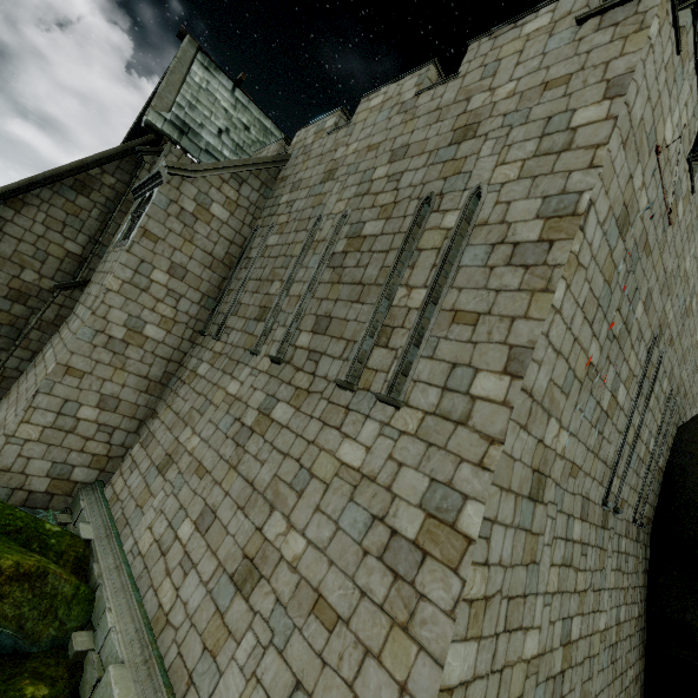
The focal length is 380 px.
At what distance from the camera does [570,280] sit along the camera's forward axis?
450 centimetres

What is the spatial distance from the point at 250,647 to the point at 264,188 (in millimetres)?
11258

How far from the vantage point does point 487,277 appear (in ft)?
16.6

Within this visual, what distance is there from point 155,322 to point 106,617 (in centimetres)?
680

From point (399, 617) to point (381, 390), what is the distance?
2.71m

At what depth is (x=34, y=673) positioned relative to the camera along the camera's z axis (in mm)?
5074

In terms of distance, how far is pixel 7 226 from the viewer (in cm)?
1104

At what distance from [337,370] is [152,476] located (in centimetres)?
497

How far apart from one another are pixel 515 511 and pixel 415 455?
4.10 ft

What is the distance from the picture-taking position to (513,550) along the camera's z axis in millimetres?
4238

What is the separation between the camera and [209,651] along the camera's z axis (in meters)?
4.78

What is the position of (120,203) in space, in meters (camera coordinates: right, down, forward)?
(-7.48, -4.77, 12.32)

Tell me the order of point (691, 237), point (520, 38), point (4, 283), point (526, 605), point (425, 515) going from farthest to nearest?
point (4, 283) → point (691, 237) → point (520, 38) → point (526, 605) → point (425, 515)

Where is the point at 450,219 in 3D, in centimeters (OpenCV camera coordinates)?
(161, -204, 597)

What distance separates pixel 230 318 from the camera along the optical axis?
10019mm

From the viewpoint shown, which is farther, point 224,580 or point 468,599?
point 224,580

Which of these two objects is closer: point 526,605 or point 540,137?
point 526,605

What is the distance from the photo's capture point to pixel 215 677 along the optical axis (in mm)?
4540

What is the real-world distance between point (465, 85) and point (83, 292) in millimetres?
12086

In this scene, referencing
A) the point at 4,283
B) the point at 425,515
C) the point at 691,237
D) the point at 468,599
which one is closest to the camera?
the point at 468,599

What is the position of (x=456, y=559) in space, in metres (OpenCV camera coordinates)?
(1.06, 2.06, 3.70)

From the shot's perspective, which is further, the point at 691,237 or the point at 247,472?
the point at 691,237

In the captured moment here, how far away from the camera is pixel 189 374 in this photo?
9856mm
